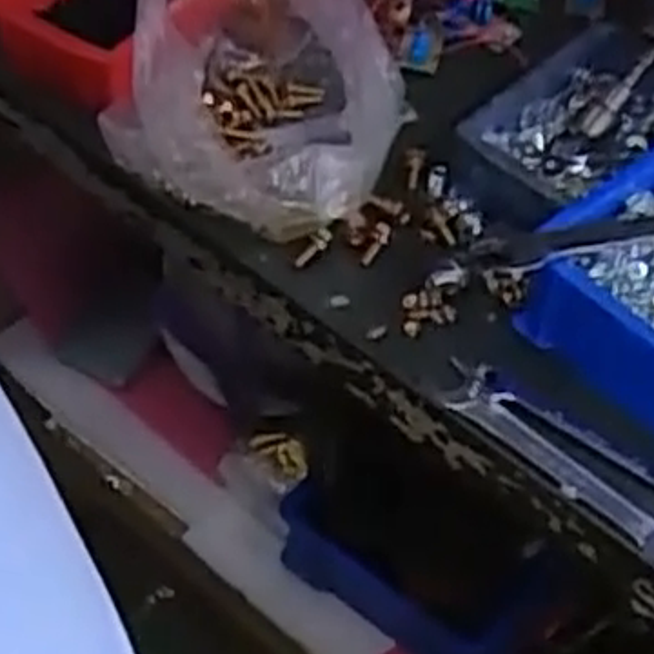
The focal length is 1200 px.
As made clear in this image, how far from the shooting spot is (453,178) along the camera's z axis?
0.66m

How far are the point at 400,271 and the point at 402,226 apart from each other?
0.03 metres

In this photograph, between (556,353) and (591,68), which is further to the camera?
(591,68)

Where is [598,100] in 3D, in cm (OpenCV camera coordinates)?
(15.1, -12.4, 68.7)

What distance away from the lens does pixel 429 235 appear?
2.169 feet

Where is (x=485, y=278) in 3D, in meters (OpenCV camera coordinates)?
(0.085, -0.025, 0.653)

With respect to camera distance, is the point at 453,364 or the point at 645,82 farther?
the point at 645,82

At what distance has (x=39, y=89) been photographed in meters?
0.69

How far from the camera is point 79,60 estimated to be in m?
0.66

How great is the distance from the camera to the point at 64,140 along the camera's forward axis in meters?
0.69

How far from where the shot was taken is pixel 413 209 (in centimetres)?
67.3

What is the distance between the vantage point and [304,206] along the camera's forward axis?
61.2cm

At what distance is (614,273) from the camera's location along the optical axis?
59.2cm

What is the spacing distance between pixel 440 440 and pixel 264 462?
39.0 centimetres

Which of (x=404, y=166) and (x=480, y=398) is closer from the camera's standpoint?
(x=480, y=398)

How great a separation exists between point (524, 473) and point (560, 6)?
0.34 meters

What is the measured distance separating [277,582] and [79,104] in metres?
0.46

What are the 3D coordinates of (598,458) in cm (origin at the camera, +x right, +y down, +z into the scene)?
(13.0, 6.4, 57.5)

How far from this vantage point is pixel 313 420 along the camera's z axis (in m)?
0.98

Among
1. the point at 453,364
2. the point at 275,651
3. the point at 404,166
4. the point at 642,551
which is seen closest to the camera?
the point at 642,551

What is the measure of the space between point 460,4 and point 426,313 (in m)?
0.21

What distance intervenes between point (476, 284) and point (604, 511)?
15.2 centimetres

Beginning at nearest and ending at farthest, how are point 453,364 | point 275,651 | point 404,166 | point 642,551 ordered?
point 642,551
point 453,364
point 404,166
point 275,651
